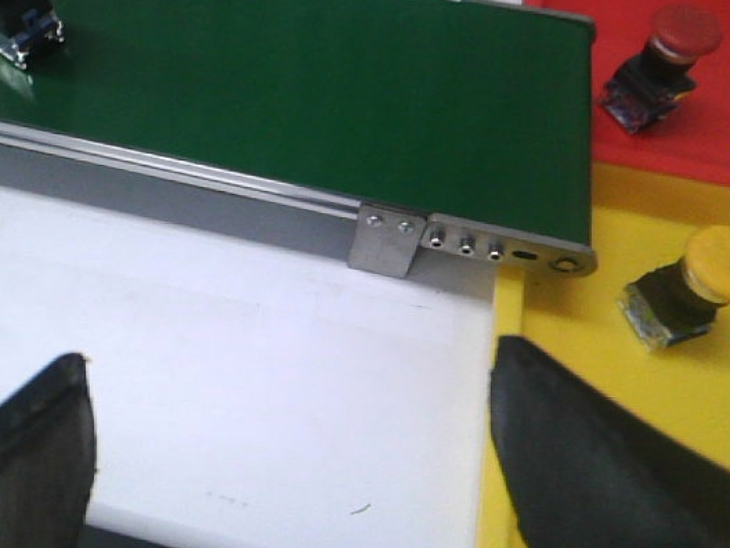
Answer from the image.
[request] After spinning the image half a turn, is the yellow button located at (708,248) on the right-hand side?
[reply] No
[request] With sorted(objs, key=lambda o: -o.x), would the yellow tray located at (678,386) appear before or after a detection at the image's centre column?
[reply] Before
